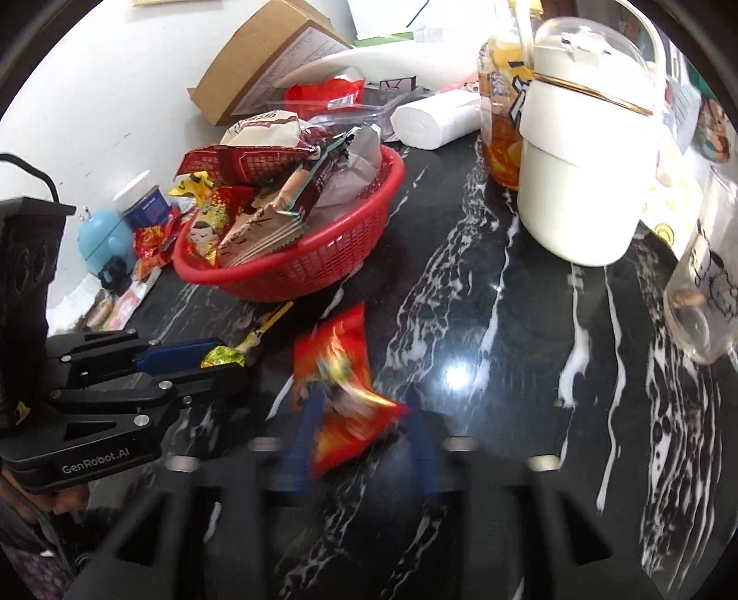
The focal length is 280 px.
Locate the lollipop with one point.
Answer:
(222, 358)

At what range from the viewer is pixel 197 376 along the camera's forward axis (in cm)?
12.2

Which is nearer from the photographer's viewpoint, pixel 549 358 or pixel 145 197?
pixel 549 358

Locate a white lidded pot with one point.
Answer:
(586, 153)

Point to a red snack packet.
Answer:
(346, 393)

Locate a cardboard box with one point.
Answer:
(263,60)

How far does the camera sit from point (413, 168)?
0.282 metres

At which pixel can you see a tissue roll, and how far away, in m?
(434, 118), 0.267 m

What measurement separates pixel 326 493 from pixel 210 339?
0.112 meters

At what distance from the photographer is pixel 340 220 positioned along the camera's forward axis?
13.2 cm

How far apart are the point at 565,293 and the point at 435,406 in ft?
0.366

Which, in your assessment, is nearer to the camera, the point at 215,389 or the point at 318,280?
the point at 215,389

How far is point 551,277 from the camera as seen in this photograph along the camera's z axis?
15.7cm

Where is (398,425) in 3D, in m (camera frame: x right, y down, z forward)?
(0.017, 0.052, 0.127)

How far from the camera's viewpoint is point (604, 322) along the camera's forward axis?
5.03 inches

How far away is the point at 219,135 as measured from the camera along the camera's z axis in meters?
0.440

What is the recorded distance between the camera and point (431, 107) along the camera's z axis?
27.1 cm

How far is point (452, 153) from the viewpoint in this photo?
0.295 metres

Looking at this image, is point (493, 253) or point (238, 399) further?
point (493, 253)

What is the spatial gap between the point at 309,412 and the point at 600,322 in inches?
6.69

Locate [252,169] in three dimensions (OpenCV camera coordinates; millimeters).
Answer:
(-64, -84, 139)

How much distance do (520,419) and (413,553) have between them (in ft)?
0.259
